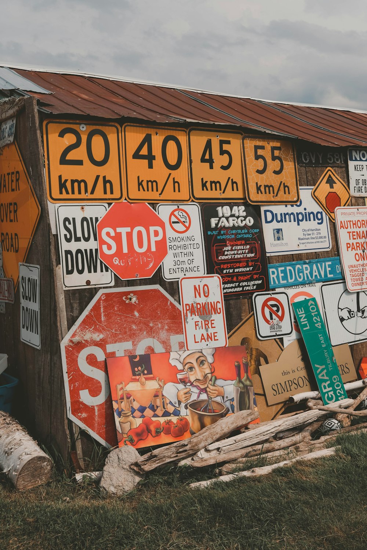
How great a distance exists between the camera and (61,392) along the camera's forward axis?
14.4ft

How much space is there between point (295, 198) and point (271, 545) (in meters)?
3.83

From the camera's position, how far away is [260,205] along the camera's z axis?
555cm

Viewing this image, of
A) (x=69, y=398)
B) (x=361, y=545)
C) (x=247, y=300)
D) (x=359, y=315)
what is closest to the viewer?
(x=361, y=545)

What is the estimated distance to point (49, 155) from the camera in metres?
4.36

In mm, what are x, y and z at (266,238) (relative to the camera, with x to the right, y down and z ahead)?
(939, -412, 5574)

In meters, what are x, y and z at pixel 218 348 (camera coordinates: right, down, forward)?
(0.37, 0.76, 5.14)

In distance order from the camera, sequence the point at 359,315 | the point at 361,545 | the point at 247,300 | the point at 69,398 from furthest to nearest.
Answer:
the point at 359,315 > the point at 247,300 > the point at 69,398 > the point at 361,545

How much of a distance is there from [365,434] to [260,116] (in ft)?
14.5

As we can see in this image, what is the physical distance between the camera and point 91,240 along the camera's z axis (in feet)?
14.9

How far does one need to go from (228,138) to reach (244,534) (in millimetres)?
3797

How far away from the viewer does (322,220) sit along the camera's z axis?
20.1 feet

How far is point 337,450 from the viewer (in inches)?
179

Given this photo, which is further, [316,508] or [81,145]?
[81,145]

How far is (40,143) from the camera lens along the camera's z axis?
14.2 feet

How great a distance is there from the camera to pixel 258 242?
5.52 meters

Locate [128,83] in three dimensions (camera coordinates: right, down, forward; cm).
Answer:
(-78, -271, 699)

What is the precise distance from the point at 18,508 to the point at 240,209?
3535mm

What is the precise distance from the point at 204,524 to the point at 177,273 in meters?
2.36

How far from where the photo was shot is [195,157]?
16.8 ft

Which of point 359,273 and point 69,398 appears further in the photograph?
point 359,273

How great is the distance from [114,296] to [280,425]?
6.69ft

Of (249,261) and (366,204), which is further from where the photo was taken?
(366,204)
